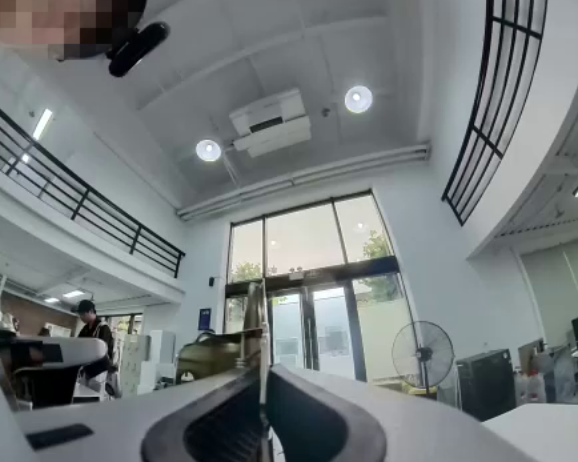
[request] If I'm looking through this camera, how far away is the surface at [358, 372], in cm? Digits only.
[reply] 274.5
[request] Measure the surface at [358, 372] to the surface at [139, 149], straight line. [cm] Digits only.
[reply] 665.8
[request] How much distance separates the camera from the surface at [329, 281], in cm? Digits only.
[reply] 372.1
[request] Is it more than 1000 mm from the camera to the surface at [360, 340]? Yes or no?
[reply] Yes.
